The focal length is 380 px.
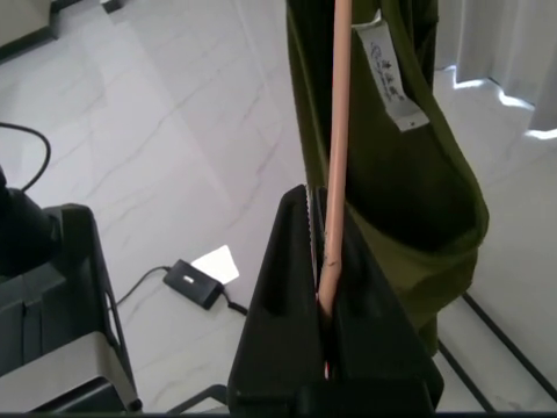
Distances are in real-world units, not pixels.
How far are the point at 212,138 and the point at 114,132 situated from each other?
0.647 m

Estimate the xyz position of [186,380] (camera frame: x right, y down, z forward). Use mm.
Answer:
(-269, 501, 1093)

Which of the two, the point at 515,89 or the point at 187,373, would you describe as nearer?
the point at 187,373

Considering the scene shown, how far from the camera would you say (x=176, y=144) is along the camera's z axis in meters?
1.831

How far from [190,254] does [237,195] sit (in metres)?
0.301

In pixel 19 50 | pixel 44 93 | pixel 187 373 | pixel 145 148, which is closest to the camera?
pixel 187 373

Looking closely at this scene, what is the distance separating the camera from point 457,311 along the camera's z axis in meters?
1.019

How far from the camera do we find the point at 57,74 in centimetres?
274.5

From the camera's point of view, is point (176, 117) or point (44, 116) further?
point (44, 116)

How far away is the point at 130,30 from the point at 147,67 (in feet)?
2.512

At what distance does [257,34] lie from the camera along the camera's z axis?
7.713 feet

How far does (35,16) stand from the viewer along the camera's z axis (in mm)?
3057

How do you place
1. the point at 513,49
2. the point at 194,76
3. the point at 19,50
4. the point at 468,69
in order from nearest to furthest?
1. the point at 513,49
2. the point at 468,69
3. the point at 194,76
4. the point at 19,50

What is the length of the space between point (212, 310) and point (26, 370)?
87.0 cm

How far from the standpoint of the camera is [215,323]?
118.3 centimetres

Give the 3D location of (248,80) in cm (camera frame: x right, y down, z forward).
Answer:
(-15.9, -69.4, 203.4)

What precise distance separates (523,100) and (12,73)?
11.465ft

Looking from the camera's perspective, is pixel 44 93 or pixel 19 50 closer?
pixel 44 93

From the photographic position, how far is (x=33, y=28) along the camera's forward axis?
3101 millimetres

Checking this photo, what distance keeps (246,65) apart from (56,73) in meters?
1.607

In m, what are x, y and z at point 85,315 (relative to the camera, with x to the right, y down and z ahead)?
(-0.206, 0.113, 0.398)

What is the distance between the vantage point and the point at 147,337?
3.985 feet

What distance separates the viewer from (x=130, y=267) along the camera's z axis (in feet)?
4.657
